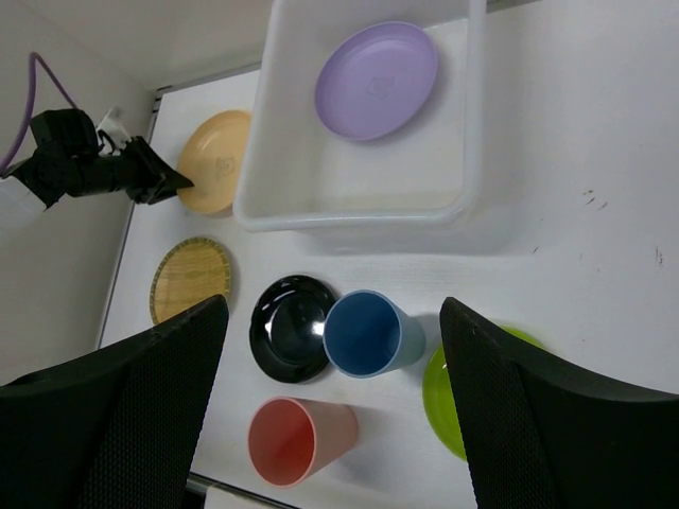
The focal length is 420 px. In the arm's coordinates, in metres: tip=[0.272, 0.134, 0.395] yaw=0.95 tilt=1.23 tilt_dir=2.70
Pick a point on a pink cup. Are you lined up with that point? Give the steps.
Pink cup: pixel (288, 439)
Going straight down, the gripper lands at: (499, 361)
Error right in the image ≈ -0.230 m
Error up in the image ≈ -0.086 m
Image right, in the arm's axes = (cos(yaw), sin(yaw)) = (cos(0.95), sin(0.95)) = (0.582, 0.813)
Image up, in the arm's axes = (-sin(yaw), cos(yaw)) = (-0.813, 0.582)
Move = error right * image right + error up * image up = -0.230 * (0.582, 0.813) + (-0.086) * (-0.813, 0.582) = (-0.064, -0.237) m
Target = tip + move = (0.272, 0.134) + (-0.064, -0.237) = (0.208, -0.103) m
Length of the move = sqrt((-0.064)^2 + (-0.237)^2) = 0.245 m
Lined up (within 0.02 m)? 0.245 >= 0.02, so no
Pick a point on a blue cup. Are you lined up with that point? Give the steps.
Blue cup: pixel (361, 334)
Going straight down, the gripper lands at: (499, 361)
Error right in the image ≈ -0.141 m
Error up in the image ≈ 0.031 m
Image right, in the arm's axes = (cos(yaw), sin(yaw)) = (cos(0.95), sin(0.95)) = (0.582, 0.813)
Image up, in the arm's axes = (-sin(yaw), cos(yaw)) = (-0.813, 0.582)
Move = error right * image right + error up * image up = -0.141 * (0.582, 0.813) + 0.031 * (-0.813, 0.582) = (-0.107, -0.097) m
Target = tip + move = (0.272, 0.134) + (-0.107, -0.097) = (0.165, 0.037) m
Length of the move = sqrt((-0.107)^2 + (-0.097)^2) = 0.144 m
Lined up (within 0.02 m)? 0.144 >= 0.02, so no
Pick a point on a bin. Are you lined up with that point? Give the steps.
Bin: pixel (467, 127)
Going straight down, the gripper lands at: (499, 361)
Error right in the image ≈ 0.011 m (as if seen from straight overhead; perspective puts the point's pixel left of the landing spot)
Error up in the image ≈ 0.227 m
Image right, in the arm's axes = (cos(yaw), sin(yaw)) = (cos(0.95), sin(0.95)) = (0.582, 0.813)
Image up, in the arm's axes = (-sin(yaw), cos(yaw)) = (-0.813, 0.582)
Move = error right * image right + error up * image up = 0.011 * (0.582, 0.813) + 0.227 * (-0.813, 0.582) = (-0.178, 0.141) m
Target = tip + move = (0.272, 0.134) + (-0.178, 0.141) = (0.094, 0.275) m
Length of the move = sqrt((-0.178)^2 + 0.141^2) = 0.227 m
Lined up (within 0.02 m)? 0.227 >= 0.02, so no
